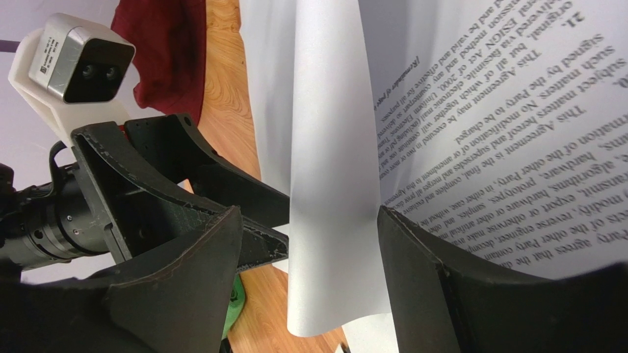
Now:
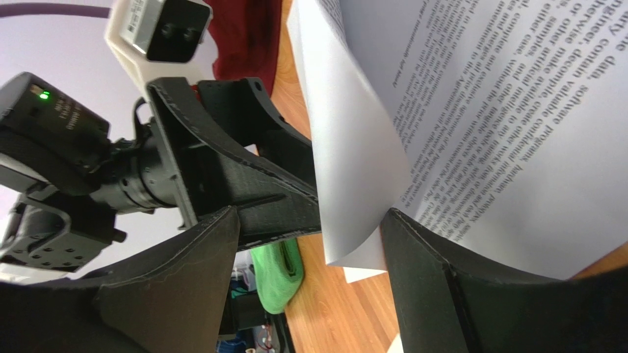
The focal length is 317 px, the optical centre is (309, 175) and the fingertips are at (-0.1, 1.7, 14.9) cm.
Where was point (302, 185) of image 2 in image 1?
[247, 221]
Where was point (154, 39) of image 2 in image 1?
[73, 81]
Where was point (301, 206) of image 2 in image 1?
[247, 241]
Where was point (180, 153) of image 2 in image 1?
[113, 200]
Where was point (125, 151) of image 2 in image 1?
[38, 199]
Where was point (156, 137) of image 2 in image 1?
[81, 184]
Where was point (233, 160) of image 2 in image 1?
[175, 204]
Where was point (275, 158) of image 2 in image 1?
[211, 192]
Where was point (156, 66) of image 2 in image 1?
[76, 109]
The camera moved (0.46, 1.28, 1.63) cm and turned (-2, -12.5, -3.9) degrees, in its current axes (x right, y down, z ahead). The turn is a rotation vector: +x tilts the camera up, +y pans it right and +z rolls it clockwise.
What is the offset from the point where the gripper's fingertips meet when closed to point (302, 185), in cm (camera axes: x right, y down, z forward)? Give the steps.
In image 1: (247, 221)
Lens distortion: small
Corrected for the turn = (247, 221) rotated by (2, 12.5, 3.9) degrees = (314, 207)
Disparity in y = 207 − 185 = 22 px
Pixels from centre = 207 − 175 = 32 px
Depth = (focal length × move down − pixels from centre × move ahead) ÷ disparity = (317 × 1.28 − 32 × 1.63) ÷ 22 = (405.76 − 52.16) ÷ 22 = 353.6 ÷ 22 = 16.1 cm
Right of the camera = (x − centre x) × depth ÷ focal length = (302 − 309) × 16.1 ÷ 317 = -0.4 cm
Down from the camera = (y − centre y) × depth ÷ focal length = (185 − 175) × 16.1 ÷ 317 = 0.5 cm
From the fingertips = (right, down, depth) − fingertips = (-0.4, 0.5, 16.1) − (-0.1, 1.7, 14.9) = (-0.3, -1.2, 1.2) cm
Between the fingers? no
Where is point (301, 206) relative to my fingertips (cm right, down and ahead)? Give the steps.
In image 1: (247, 241)
Lens distortion: small
Corrected for the turn = (247, 241) rotated by (2, 12.5, 3.9) degrees = (313, 226)
Disparity in y = 226 − 206 = 20 px
Pixels from centre = 226 − 175 = 51 px
Depth = (focal length × move down − pixels from centre × move ahead) ÷ disparity = (317 × 1.28 − 51 × 1.63) ÷ 20 = (405.76 − 83.13) ÷ 20 = 322.63 ÷ 20 = 16.1 cm
Right of the camera = (x − centre x) × depth ÷ focal length = (301 − 309) × 16.1 ÷ 317 = -0.4 cm
Down from the camera = (y − centre y) × depth ÷ focal length = (206 − 175) × 16.1 ÷ 317 = 1.6 cm
From the fingertips = (right, down, depth) − fingertips = (-0.4, 1.6, 16.1) − (-0.1, 1.7, 14.9) = (-0.3, -0.1, 1.2) cm
Between the fingers? maybe
